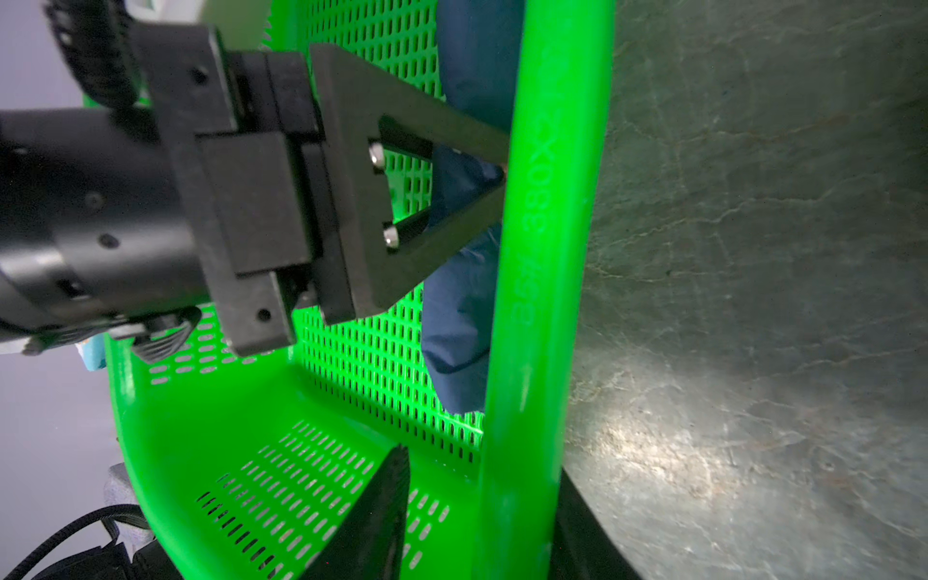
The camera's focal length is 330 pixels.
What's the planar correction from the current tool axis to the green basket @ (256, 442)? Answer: 5.5in to the left / 3.9in down
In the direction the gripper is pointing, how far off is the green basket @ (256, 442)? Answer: roughly 3.4in
